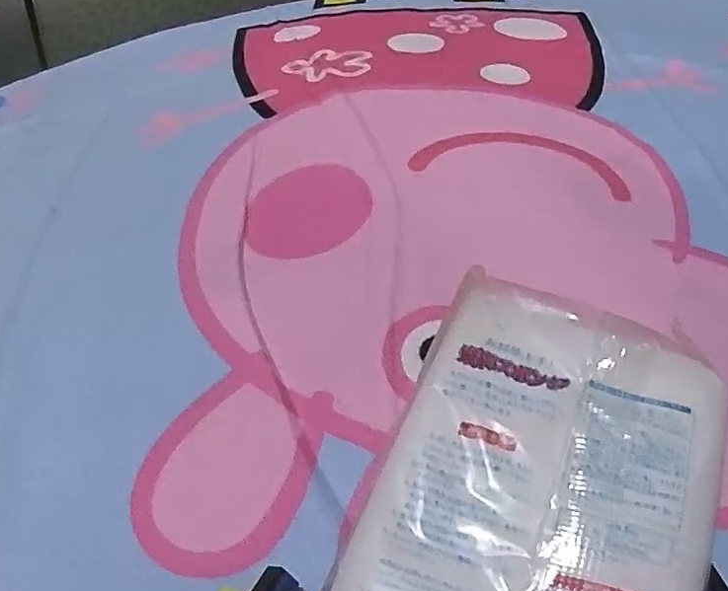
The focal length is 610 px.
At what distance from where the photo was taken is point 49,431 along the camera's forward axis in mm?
153

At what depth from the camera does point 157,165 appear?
24.0cm

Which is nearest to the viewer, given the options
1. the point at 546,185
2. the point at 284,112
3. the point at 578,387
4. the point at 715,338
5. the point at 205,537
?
the point at 578,387

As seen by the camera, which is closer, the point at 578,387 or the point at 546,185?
the point at 578,387

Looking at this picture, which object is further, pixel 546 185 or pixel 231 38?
pixel 231 38

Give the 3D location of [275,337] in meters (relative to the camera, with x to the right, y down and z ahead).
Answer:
(-0.025, 0.011, 0.167)

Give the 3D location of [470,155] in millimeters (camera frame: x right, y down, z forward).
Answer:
(38, -53, 221)

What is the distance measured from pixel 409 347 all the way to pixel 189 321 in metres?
0.066

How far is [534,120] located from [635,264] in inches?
3.50

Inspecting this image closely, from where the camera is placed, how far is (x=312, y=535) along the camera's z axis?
127 mm

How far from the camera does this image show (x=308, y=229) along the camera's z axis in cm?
19.8

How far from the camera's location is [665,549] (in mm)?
86

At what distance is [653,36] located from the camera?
1.036ft

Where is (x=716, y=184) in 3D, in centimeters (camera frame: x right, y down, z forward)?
(13.5, -4.9, 20.8)

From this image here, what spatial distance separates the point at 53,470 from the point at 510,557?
4.82 inches

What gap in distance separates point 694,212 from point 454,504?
0.520 feet

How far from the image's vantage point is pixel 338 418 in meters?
0.147

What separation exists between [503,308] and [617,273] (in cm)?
7.3

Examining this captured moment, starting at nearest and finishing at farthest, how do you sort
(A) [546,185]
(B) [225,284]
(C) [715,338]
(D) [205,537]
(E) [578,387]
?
(E) [578,387] < (D) [205,537] < (C) [715,338] < (B) [225,284] < (A) [546,185]

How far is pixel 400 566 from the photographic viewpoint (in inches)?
3.55

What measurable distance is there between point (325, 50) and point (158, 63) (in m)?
0.104

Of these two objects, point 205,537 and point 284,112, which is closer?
point 205,537

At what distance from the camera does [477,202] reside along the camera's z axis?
0.202 metres
